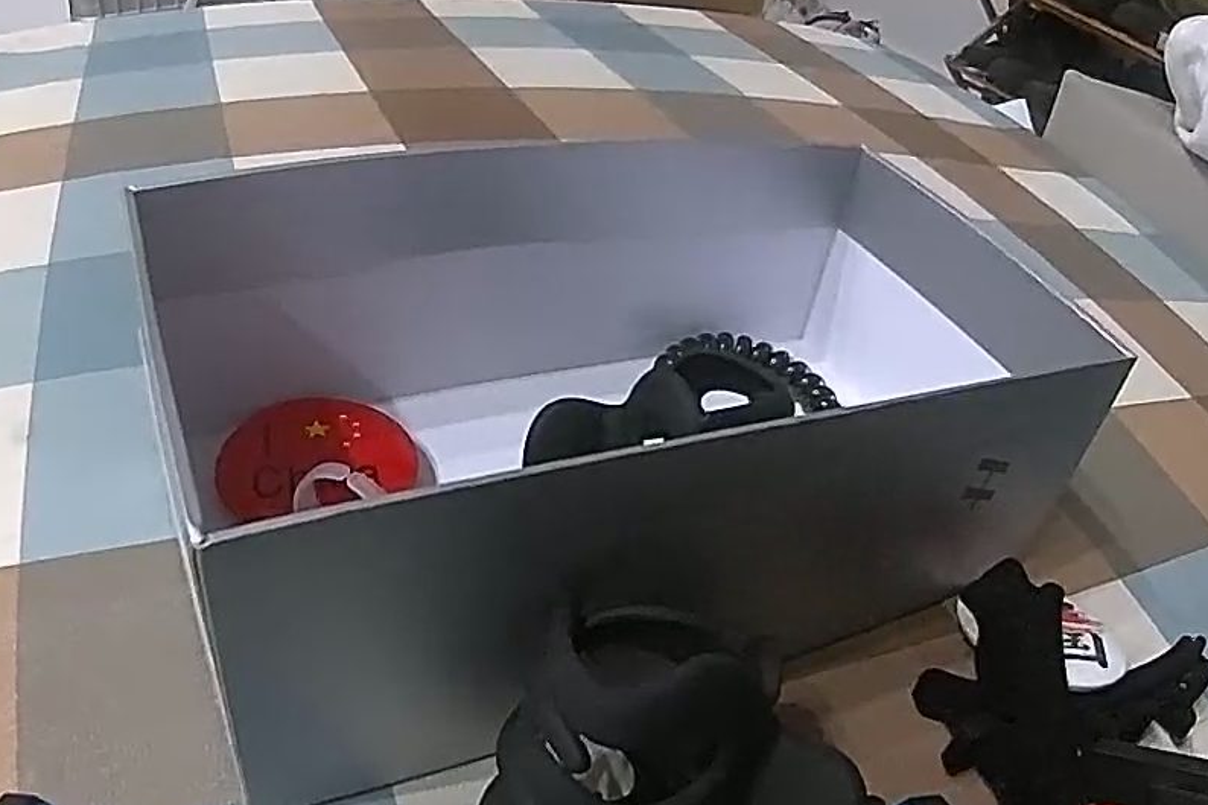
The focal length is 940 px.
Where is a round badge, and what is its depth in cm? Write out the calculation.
Pixel: (305, 454)
Edge pixels: (215, 473), (406, 433)
Apparent span = √((406 - 215)² + (473 - 433)²) = 195 px
Actual span ≈ 4.2 cm
Distance from the camera = focal length · actual span / apparent span = 940 · 4.2 / 195 = 20.2 cm
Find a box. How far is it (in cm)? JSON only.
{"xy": [457, 288], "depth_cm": 20.3}
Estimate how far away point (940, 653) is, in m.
0.182
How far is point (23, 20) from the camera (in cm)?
130.7
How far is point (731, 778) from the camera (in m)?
0.122
